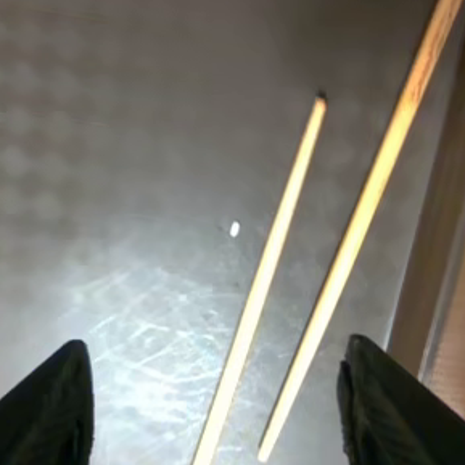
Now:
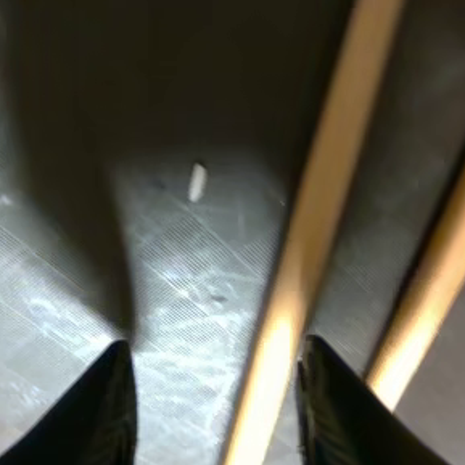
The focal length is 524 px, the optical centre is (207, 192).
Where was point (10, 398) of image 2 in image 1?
[133, 326]
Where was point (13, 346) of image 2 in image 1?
[142, 297]
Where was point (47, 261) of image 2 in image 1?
[167, 258]
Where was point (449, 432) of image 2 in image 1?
hidden
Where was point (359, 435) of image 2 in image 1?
on the gripper
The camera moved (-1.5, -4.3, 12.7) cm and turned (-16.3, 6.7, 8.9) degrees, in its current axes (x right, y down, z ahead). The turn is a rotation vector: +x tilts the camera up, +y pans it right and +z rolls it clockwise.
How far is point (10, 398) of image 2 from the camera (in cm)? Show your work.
Same point in image 1: (133, 326)
Lens distortion: small
Without the rotation = (133, 326) rotated by (16.3, -6.7, -8.9) degrees = (83, 190)
Shift in y = 190 − 398 = -208 px
Pixels from centre = 190 − 192 = -2 px
Depth = (focal length × move down − pixels from centre × move ahead) ÷ shift = (524 × (-4.3) − (-2) × 12.7) ÷ (-208) = (-2253.2 − (-25.4)) ÷ (-208) = -2227.8 ÷ (-208) = 10.7 cm
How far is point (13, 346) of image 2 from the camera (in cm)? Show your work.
Same point in image 1: (142, 297)
Lens distortion: small
Without the rotation = (142, 297) rotated by (16.3, -6.7, -8.9) degrees = (86, 161)
Shift in y = 161 − 346 = -185 px
Pixels from centre = 161 − 192 = -31 px
Depth = (focal length × move down − pixels from centre × move ahead) ÷ shift = (524 × (-4.3) − (-31) × 12.7) ÷ (-185) = (-2253.2 − (-393.7)) ÷ (-185) = -1859.5 ÷ (-185) = 10.1 cm
